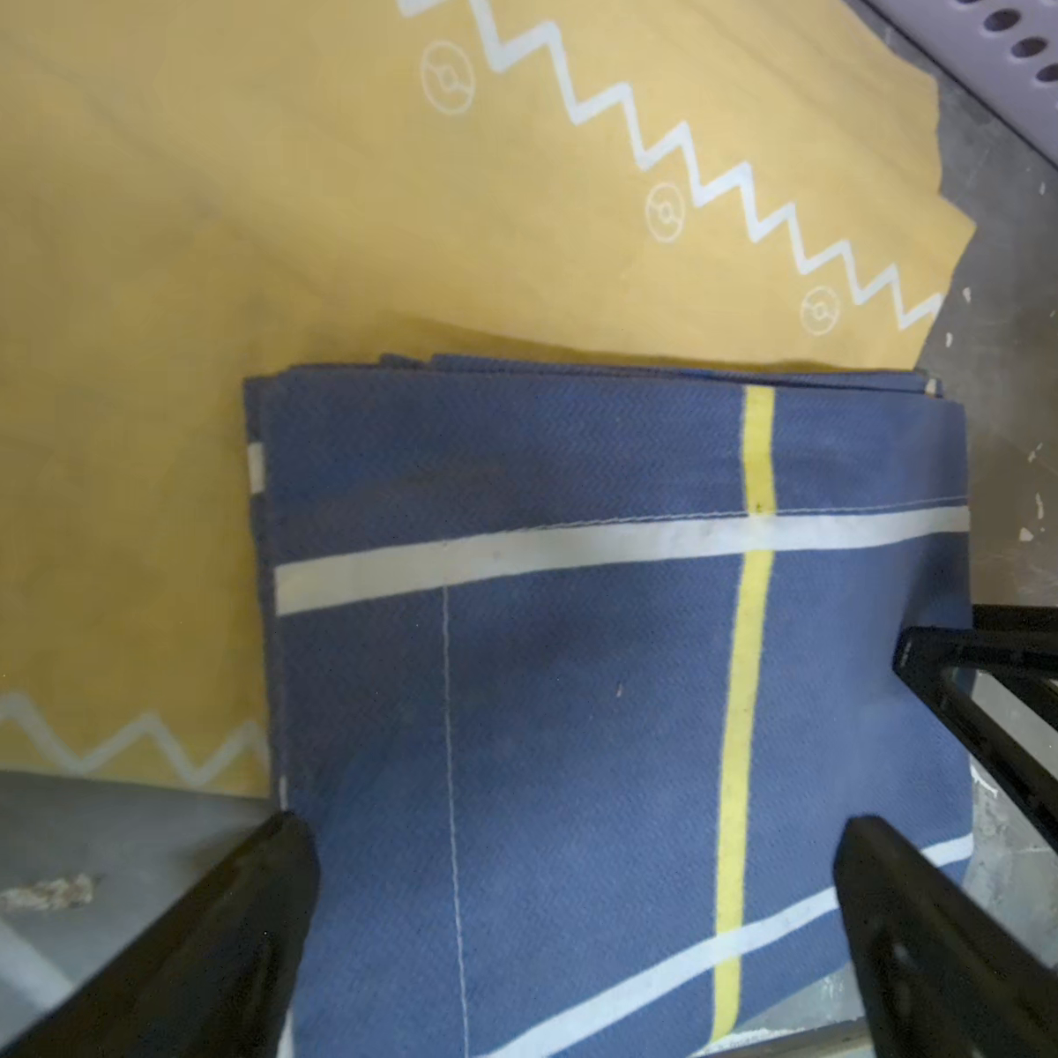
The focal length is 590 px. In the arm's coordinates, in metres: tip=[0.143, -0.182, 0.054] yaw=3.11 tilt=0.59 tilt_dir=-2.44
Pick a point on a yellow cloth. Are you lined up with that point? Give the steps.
Yellow cloth: at (84, 321)
Where the gripper would land: (500, 758)
Error right in the picture ≈ -0.067 m
Error up in the picture ≈ 0.079 m
Picture right, in the arm's axes = (cos(yaw), sin(yaw)) = (cos(3.11), sin(3.11)) = (-1.000, 0.032)
Picture up, in the arm's axes = (-sin(yaw), cos(yaw)) = (-0.032, -1.000)
Move = error right × picture right + error up × picture up = -0.067 × (-1.000, 0.032) + 0.079 × (-0.032, -1.000) = (0.064, -0.081) m
New position = tip + move = (0.143, -0.182) + (0.064, -0.081) = (0.207, -0.263) m
Distance to move = √(0.064² + (-0.081)²) = 0.103 m
Lined up (within 0.02 m)? 0.103 ≥ 0.02, so no
